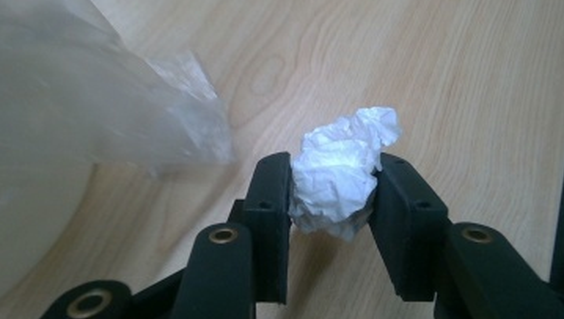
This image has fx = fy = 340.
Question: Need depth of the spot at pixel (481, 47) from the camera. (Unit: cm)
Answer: 16.9 cm, roughly.

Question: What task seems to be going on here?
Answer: Putting crumpled paper in the trash

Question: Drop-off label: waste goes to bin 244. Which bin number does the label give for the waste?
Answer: The label says the waste goes to bin 244.

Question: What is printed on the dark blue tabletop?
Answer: The tabletop isn't dark blue; it's a light brown wood-grain surface.

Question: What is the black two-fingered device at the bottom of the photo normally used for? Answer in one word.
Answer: Gripping

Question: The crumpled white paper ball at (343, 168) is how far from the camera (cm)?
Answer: About 9.2 cm.

